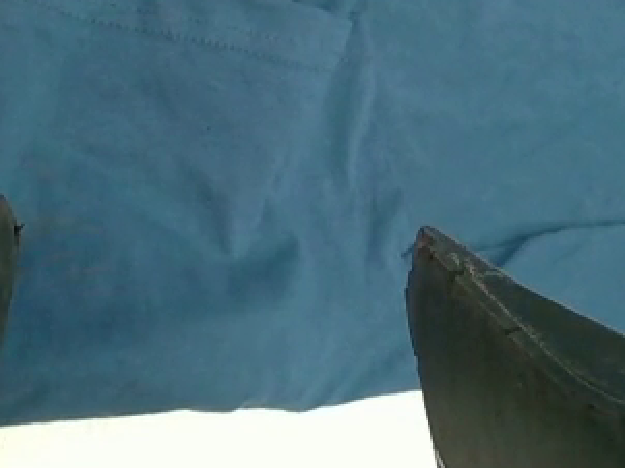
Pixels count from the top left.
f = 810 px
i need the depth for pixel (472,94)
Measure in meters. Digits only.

0.343

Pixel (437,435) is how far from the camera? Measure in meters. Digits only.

0.135

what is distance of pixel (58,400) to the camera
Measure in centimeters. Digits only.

21.6

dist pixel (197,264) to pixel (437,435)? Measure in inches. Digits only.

5.2

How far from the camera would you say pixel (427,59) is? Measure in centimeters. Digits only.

32.3

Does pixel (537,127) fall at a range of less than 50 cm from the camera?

yes

